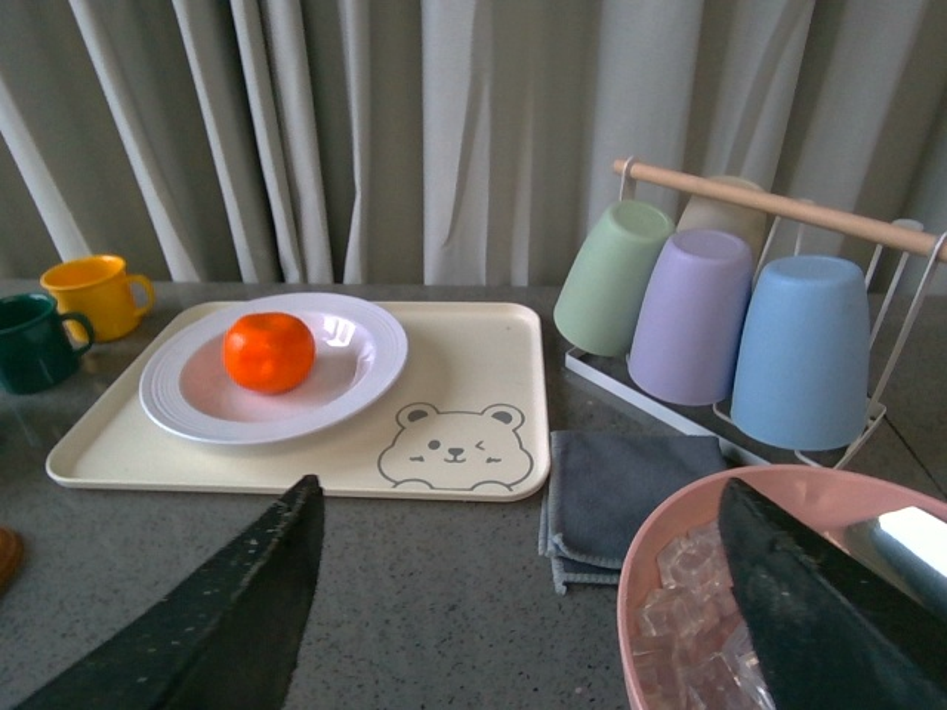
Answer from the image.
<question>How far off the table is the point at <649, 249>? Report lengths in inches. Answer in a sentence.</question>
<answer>It's 5.8 inches up.</answer>
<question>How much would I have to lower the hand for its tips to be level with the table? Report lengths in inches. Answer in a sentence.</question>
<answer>I'd estimate 9.2 inches.</answer>
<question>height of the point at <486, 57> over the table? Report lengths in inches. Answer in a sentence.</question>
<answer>It's 9.7 inches up.</answer>
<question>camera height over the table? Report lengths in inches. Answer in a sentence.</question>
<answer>It's 12.1 inches up.</answer>
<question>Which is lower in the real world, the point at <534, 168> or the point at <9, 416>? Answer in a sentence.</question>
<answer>It's the point at <9, 416>.</answer>
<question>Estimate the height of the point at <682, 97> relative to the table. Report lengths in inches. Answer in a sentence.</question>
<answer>Its height is 8.3 inches.</answer>
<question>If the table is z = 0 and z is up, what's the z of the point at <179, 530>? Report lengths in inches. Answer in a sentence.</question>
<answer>Its height is 0.0 inches.</answer>
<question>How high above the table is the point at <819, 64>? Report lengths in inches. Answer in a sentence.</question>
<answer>Its height is 9.2 inches.</answer>
